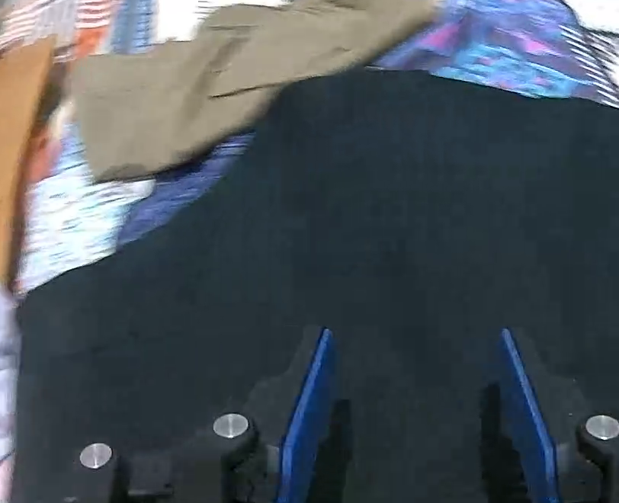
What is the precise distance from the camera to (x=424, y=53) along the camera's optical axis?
308mm

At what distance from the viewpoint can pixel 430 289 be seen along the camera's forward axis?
0.189 metres

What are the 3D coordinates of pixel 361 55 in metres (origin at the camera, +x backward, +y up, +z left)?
(-0.324, 0.144, -0.034)

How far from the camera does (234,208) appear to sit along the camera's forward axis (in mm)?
247

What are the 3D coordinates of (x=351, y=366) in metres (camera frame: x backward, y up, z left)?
(-0.182, -0.045, -0.015)

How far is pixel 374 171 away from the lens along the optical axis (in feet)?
0.717

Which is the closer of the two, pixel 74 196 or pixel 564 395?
pixel 564 395

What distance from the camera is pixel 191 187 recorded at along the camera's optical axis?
33.4 cm

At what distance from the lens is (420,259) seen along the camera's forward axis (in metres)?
0.197

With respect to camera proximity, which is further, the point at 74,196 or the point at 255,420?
the point at 74,196

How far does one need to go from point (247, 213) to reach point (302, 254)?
43mm

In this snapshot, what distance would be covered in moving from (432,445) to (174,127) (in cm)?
30.7

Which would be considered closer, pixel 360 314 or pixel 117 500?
pixel 117 500

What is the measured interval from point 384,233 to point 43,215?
28.7 centimetres

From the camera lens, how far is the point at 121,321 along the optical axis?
252 millimetres

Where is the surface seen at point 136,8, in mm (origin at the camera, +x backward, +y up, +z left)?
(-540, 312, 250)

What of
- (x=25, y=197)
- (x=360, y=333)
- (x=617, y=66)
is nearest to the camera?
(x=360, y=333)

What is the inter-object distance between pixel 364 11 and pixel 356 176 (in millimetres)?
231

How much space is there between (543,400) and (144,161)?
13.46 inches

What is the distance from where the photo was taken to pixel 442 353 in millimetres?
172

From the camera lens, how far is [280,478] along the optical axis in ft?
0.239

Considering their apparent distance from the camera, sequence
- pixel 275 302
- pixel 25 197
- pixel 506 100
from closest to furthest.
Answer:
pixel 275 302 < pixel 506 100 < pixel 25 197

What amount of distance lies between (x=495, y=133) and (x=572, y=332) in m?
0.110
